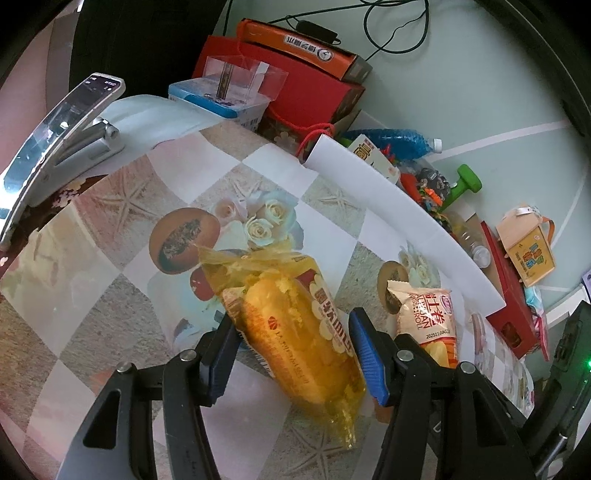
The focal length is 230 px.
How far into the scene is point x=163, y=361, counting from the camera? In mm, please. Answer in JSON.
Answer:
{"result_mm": 95}
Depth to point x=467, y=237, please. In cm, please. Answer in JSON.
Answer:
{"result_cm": 36.3}
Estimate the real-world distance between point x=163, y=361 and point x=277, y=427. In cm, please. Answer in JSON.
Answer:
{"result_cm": 7.2}
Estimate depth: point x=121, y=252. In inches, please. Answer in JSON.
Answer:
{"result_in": 4.3}
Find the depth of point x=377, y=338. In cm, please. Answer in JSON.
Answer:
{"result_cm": 8.7}
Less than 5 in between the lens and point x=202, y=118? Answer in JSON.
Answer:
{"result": false}
